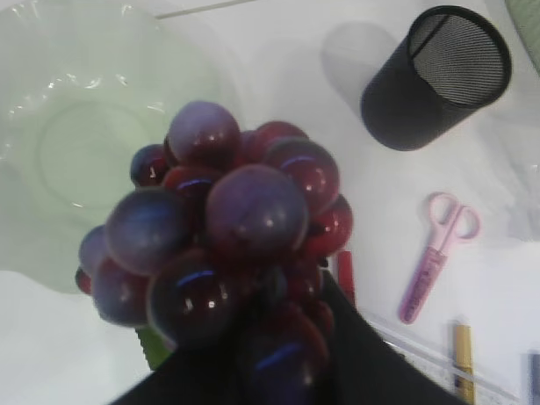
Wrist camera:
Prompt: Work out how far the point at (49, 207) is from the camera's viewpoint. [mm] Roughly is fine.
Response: Around 339 millimeters

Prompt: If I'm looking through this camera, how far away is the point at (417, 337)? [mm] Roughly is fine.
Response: Around 369 millimeters

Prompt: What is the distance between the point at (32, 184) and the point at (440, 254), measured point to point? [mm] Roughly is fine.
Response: Around 344 millimeters

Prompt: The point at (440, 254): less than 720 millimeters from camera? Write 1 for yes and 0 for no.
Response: 1

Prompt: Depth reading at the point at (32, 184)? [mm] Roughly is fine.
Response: Around 342 millimeters

